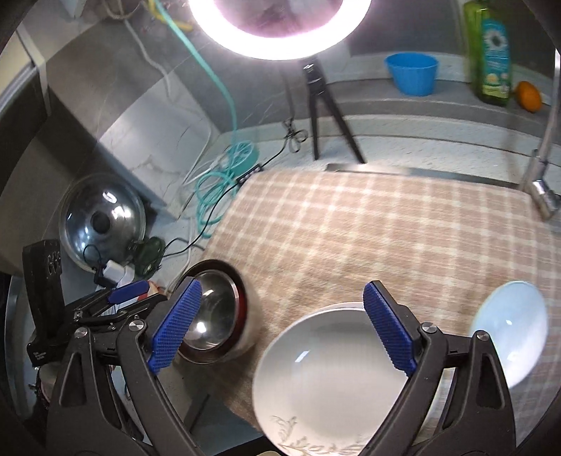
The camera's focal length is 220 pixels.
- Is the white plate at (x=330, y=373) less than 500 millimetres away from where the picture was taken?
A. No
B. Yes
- B.
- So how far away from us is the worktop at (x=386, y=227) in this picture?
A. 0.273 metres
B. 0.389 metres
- A.
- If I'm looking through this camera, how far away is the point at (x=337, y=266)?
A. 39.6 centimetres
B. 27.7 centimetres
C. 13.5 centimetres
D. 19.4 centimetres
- B.
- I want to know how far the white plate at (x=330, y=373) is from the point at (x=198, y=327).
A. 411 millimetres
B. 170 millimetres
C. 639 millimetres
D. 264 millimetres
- B.
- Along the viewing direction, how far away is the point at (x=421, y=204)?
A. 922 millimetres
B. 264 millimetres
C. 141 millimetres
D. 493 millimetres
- B.
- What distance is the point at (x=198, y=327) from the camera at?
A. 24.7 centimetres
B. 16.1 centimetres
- A.
